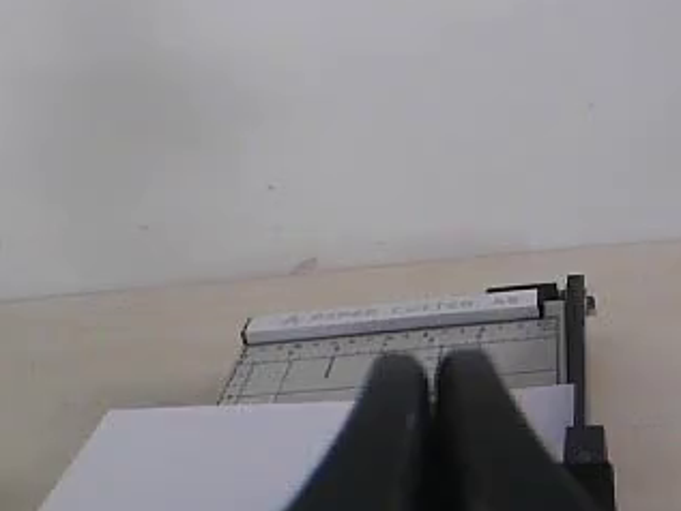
* **further back: the point at x=33, y=267 or the point at x=359, y=475:** The point at x=33, y=267
* **depth order the point at x=512, y=125 vs the point at x=108, y=301 - farther:** The point at x=108, y=301
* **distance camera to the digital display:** Digital display not visible
